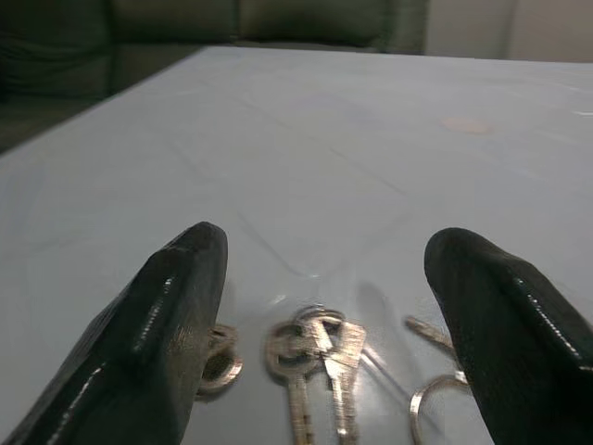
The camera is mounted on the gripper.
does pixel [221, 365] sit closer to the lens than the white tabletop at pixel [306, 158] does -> Yes.
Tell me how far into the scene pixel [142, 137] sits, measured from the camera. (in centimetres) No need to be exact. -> Relative to the camera, pixel [142, 137] sits at a depth of 32 centimetres.
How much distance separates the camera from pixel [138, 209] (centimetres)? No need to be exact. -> From where the picture was taken, pixel [138, 209] is about 22 centimetres away.
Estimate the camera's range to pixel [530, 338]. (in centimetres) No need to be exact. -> The z-distance from the camera to pixel [530, 338] is 6 centimetres.
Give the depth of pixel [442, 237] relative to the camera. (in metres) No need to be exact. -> Seen from the camera, pixel [442, 237] lies at a depth of 0.10 metres.
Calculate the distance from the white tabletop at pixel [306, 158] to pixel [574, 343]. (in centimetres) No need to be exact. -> Taking depth into account, the white tabletop at pixel [306, 158] and pixel [574, 343] are 24 centimetres apart.
